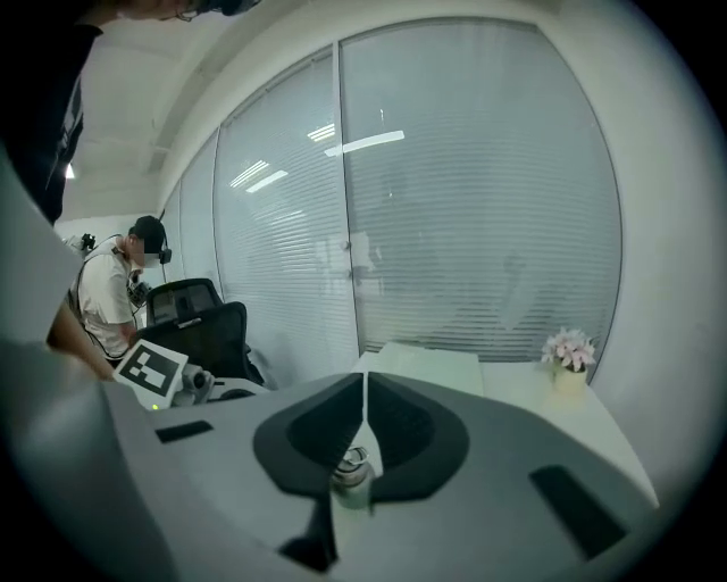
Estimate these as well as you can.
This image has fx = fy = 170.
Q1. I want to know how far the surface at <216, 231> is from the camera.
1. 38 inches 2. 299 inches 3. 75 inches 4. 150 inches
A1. 1

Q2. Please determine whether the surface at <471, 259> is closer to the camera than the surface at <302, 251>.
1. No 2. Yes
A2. 2

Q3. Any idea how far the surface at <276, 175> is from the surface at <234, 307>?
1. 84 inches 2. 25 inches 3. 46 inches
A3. 2

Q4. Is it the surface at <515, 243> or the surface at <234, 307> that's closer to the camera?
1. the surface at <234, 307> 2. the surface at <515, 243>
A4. 2

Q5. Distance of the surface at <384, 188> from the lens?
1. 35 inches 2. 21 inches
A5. 2

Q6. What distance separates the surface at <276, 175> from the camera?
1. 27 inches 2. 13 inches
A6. 1

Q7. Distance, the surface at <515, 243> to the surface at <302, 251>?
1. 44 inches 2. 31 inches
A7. 2

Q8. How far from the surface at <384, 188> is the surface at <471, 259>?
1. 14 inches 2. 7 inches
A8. 1

